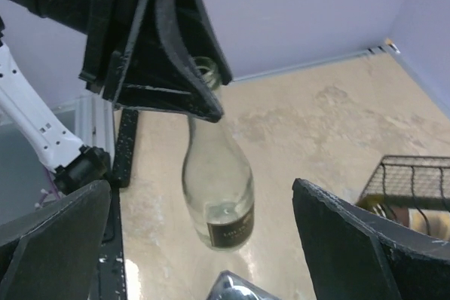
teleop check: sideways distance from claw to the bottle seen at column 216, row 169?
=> Right: 1.6 cm
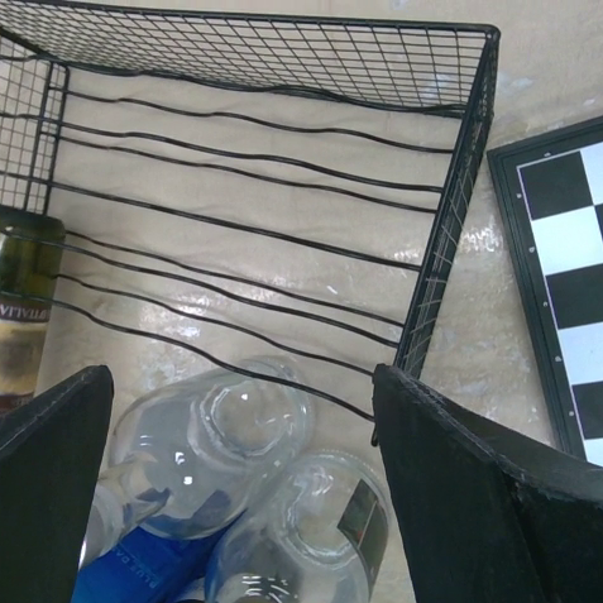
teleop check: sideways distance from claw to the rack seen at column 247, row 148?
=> Right: 0.5 cm
